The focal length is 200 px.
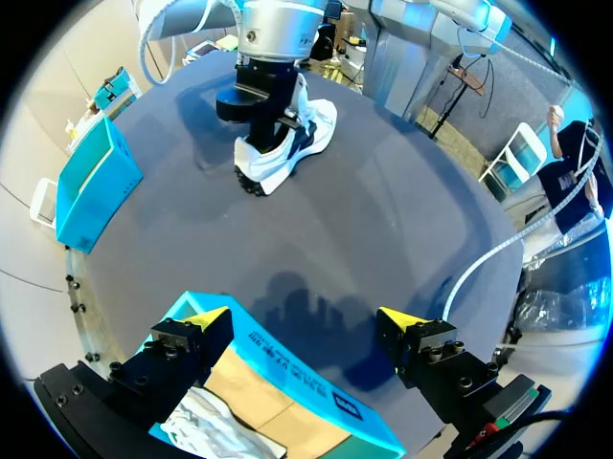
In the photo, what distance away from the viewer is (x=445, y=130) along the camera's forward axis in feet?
5.225

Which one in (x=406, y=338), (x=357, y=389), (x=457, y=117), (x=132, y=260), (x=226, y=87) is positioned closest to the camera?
(x=406, y=338)

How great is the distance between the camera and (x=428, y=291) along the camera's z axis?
0.335 m

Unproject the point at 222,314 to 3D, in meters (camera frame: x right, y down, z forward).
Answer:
(-0.044, 0.043, 0.096)

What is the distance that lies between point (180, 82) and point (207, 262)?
2.737 ft

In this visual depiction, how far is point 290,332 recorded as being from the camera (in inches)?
12.27

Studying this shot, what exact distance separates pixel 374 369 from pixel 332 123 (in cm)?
51.0

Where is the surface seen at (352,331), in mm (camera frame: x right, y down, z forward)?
(83, 167, 313)

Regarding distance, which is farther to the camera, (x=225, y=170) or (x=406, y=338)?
(x=225, y=170)

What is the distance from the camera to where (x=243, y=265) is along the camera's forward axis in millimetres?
345

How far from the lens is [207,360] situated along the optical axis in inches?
2.87

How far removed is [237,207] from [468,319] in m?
0.562

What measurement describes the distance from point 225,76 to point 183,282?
732 mm

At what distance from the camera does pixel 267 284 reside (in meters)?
0.336

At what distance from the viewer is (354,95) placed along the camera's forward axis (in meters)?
0.510

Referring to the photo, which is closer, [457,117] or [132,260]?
[132,260]

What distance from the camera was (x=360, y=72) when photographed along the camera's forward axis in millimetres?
1465

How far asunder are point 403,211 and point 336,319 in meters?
0.254

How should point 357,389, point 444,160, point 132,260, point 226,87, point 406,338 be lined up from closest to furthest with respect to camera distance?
1. point 406,338
2. point 357,389
3. point 132,260
4. point 444,160
5. point 226,87

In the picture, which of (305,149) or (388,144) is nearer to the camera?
(305,149)

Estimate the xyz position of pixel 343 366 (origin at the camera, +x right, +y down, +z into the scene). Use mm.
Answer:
(67, 230, 292)

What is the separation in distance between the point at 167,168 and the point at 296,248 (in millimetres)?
393

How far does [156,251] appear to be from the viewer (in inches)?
13.64
